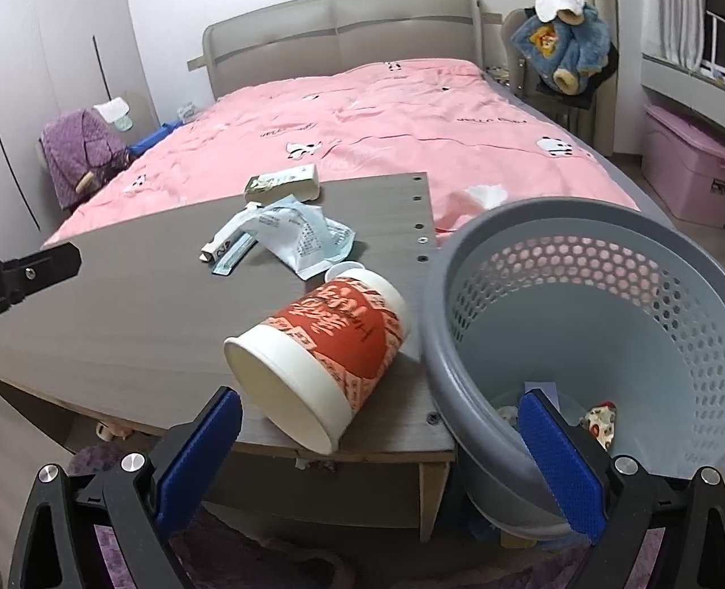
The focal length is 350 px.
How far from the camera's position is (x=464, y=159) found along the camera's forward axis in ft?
1.77

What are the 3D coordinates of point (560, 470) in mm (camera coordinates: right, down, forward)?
(51, 47, 72)

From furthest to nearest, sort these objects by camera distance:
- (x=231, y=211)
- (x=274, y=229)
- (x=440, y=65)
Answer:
(x=440, y=65) → (x=231, y=211) → (x=274, y=229)

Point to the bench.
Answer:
(114, 311)

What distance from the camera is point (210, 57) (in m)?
1.85

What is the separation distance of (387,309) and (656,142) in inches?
83.49

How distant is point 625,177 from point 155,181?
120.1 cm

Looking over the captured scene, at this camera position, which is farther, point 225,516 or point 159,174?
point 159,174

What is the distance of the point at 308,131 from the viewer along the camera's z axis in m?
0.80

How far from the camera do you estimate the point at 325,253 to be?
0.880 ft

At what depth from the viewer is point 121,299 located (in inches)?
11.87

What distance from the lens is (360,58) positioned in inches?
73.35

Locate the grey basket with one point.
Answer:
(719, 346)

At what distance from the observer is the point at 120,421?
199 mm

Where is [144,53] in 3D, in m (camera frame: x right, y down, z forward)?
(-1.812, -1.939, 1.885)

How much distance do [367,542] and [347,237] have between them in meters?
0.60

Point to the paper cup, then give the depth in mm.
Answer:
(325, 362), 140 mm

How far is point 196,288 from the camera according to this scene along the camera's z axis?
28.8cm

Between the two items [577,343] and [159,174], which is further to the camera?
[159,174]

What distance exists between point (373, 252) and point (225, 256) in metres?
0.14
